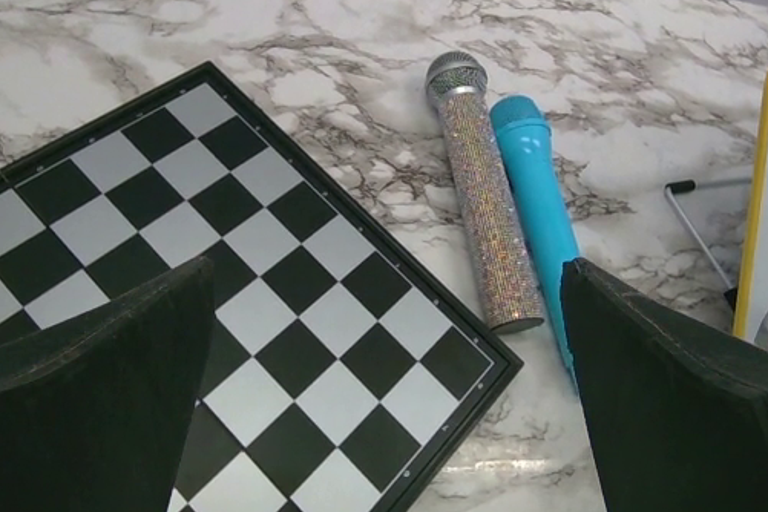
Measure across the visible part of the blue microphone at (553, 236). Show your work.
Actual span ≈ 3.3 cm
Edge pixels: (529, 243), (572, 231)
Apparent span = √((572 − 529)² + (243 − 231)²) = 45 px
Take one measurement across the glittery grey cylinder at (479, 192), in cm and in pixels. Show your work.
Actual span ≈ 3.8 cm
Edge pixels: (459, 198), (508, 186)
Apparent span = √((508 − 459)² + (198 − 186)²) = 50 px
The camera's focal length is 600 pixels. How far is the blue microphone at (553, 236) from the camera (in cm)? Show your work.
Distance from the camera = focal length × actual span / apparent span = 600 × 3.3 / 45 = 44.0 cm
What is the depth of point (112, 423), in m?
0.096
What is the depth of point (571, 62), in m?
0.589
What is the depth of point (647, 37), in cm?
64.2
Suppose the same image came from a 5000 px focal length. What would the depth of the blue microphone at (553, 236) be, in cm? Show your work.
Distance from the camera = focal length × actual span / apparent span = 5000 × 3.3 / 45 = 366.7 cm
